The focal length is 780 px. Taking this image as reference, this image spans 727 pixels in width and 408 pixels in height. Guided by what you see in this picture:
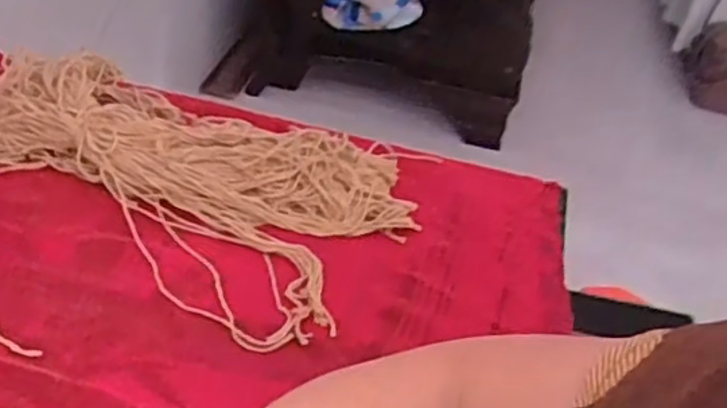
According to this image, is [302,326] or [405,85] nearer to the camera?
[302,326]

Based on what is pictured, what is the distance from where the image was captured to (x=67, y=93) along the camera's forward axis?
578 mm

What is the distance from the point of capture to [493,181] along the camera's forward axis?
1.998 feet

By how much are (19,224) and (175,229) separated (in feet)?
0.333

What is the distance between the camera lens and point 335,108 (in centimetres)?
206.8

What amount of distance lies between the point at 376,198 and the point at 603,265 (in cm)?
166.3

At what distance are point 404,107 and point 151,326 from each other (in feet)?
5.302

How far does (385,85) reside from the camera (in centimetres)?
221.8

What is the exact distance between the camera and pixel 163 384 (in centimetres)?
43.5

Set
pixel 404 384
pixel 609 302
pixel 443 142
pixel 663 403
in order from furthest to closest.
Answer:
1. pixel 443 142
2. pixel 609 302
3. pixel 404 384
4. pixel 663 403

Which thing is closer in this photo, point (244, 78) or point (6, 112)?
point (6, 112)

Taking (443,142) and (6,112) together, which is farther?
(443,142)

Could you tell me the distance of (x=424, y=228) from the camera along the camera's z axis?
1.821 feet

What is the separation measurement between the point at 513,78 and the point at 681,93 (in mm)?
601

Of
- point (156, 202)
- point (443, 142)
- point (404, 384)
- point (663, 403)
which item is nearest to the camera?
point (663, 403)

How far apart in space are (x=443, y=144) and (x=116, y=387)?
167.8 cm

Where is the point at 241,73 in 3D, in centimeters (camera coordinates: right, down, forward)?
(-35.6, -38.2, 226.7)

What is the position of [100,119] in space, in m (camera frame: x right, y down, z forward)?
(-0.190, -0.061, 0.556)

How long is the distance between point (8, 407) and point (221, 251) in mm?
163

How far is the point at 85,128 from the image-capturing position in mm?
552

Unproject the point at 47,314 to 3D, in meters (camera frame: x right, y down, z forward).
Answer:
(-0.190, 0.066, 0.463)

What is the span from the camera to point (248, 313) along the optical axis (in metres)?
0.478

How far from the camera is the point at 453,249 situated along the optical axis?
21.46 inches
